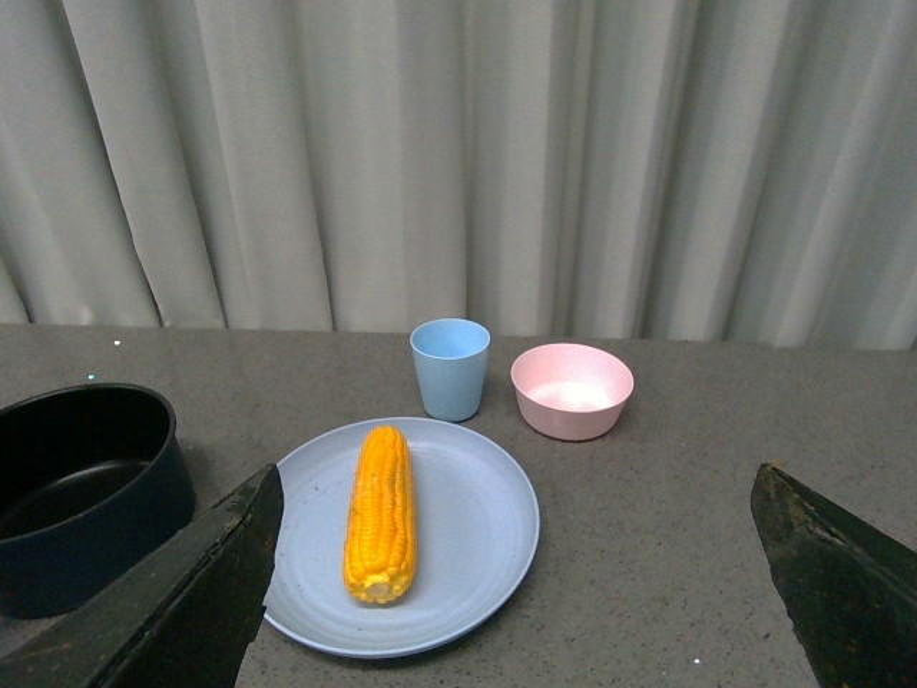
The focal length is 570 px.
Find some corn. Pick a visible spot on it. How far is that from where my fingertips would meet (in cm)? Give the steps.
Where the fingertips would meet: pixel (504, 479), depth ≈ 10.0 cm
Corn: pixel (380, 548), depth ≈ 37.6 cm
Forward = object depth - fingertip depth = 37.6 - 10.0 = 27.6 cm
Right of the fingertips ≈ -6.0 cm
Down from the fingertips ≈ 10.8 cm
Distance = √(forward² + right² + down²) = √(27.6² + (-6.0)² + 10.8²) = 30.2 cm
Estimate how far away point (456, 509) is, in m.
0.47
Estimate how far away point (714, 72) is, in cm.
59.5
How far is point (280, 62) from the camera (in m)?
0.58
